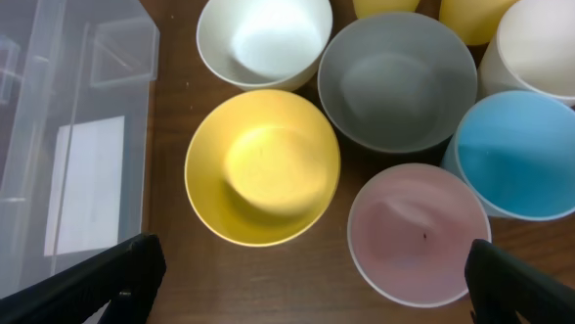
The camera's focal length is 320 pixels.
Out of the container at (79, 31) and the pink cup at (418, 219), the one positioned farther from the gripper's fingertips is the container.
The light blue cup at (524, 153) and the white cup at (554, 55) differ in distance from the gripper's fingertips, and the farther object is the white cup.
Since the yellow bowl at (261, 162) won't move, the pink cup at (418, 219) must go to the left in the image to meet it.
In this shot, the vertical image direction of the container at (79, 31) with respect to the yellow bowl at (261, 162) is up.
